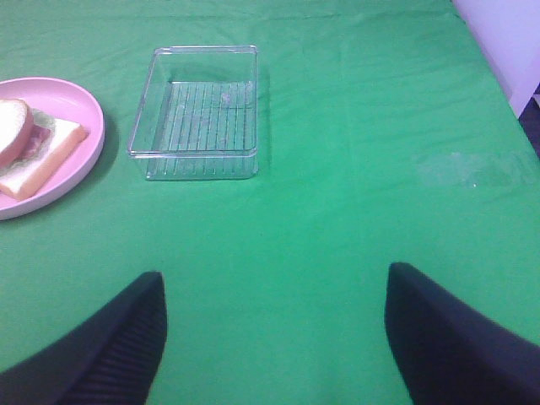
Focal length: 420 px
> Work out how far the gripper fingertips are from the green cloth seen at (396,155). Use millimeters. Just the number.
397
